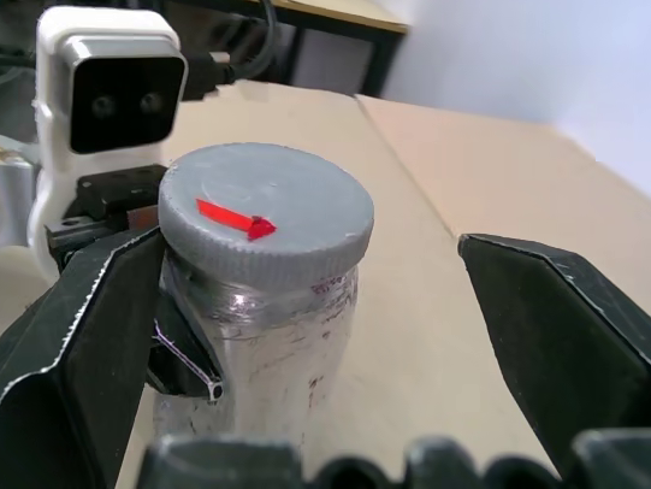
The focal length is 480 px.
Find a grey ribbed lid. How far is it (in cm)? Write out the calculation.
Pixel: (318, 206)
Opposite edges: (159, 191), (369, 240)
Apparent span = √((369 − 159)² + (240 − 191)²) = 216 px
Actual span ≈ 4.7 cm
Distance = focal length × actual span / apparent span = 480 × 4.7 / 216 = 10.4 cm
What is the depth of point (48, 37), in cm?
14.6
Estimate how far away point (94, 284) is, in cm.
6.8
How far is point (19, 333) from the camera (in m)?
0.061
